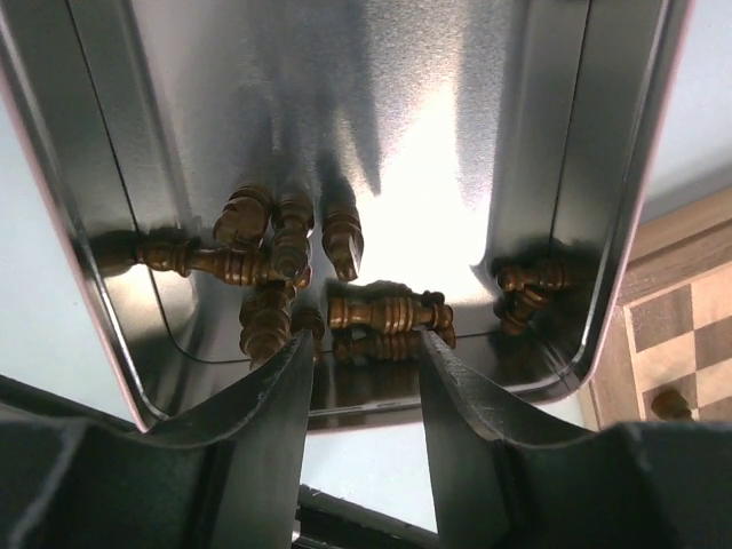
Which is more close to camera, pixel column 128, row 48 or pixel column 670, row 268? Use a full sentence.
Of pixel column 128, row 48 and pixel column 670, row 268, the camera is closer to pixel column 128, row 48.
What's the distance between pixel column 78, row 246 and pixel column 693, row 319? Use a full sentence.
The distance separating pixel column 78, row 246 and pixel column 693, row 319 is roughly 261 mm.
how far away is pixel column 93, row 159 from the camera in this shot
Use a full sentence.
Seen from the camera, pixel column 93, row 159 lies at a depth of 149 mm.
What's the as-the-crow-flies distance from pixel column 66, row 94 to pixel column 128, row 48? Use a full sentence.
Going straight from pixel column 66, row 94 to pixel column 128, row 48 covers 28 mm.
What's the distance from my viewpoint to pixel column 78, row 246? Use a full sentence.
From the viewpoint of this photo, pixel column 78, row 246 is 133 mm away.
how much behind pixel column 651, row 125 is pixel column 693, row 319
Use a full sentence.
The difference in camera distance, pixel column 693, row 319 minus pixel column 651, row 125, is 81 mm.
